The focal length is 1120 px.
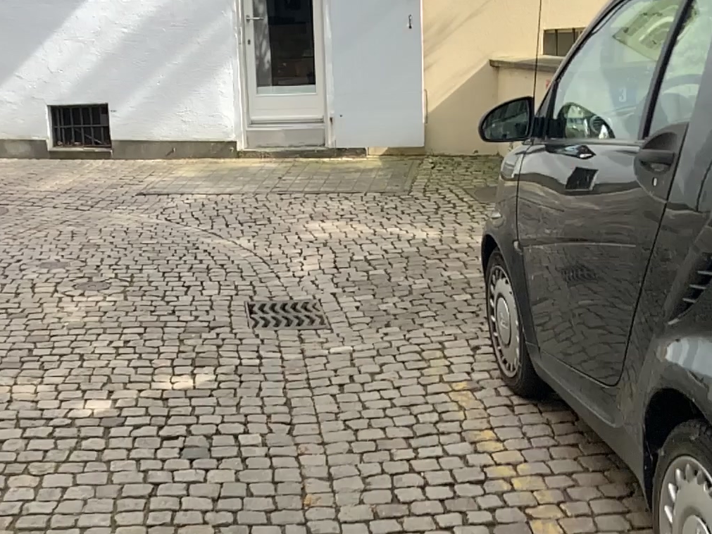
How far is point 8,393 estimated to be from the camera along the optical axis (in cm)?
439

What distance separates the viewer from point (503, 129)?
362 centimetres

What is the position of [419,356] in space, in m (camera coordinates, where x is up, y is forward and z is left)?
(-0.38, 4.93, -0.27)

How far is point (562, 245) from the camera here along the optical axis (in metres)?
3.32

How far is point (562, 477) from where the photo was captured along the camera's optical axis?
3574 millimetres

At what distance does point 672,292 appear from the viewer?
2.72 m

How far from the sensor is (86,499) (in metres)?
3.42

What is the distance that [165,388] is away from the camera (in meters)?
4.51

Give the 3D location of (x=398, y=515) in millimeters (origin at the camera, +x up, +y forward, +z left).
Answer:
(-723, 3347, -121)

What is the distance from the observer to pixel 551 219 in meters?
3.35

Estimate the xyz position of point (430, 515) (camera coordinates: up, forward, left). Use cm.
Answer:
(-72, 335, -21)

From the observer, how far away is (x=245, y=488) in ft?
11.6
